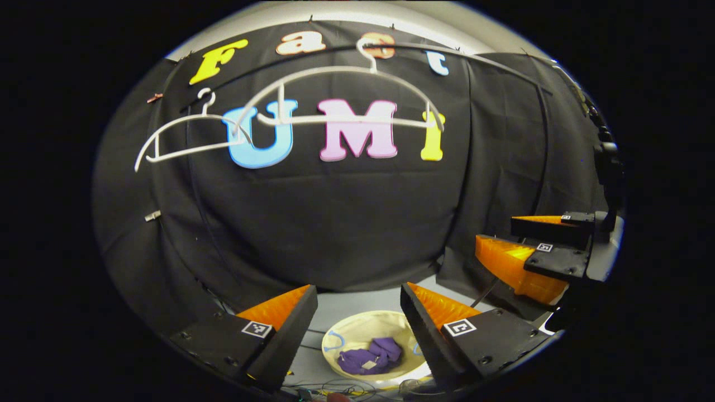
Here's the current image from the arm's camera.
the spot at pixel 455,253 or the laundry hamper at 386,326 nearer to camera the laundry hamper at 386,326
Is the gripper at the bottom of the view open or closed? The gripper is open, with a gap between its two orange-and-black fingers.
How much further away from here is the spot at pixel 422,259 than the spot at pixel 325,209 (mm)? about 287 mm
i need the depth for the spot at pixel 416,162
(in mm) about 830 mm
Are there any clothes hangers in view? Yes, there are white hangers in view.
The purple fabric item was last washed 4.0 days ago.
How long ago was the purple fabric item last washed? It was last washed 4.0 days ago.
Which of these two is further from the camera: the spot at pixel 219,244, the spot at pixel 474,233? the spot at pixel 474,233
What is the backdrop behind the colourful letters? The letters are set against a black cloth backdrop.
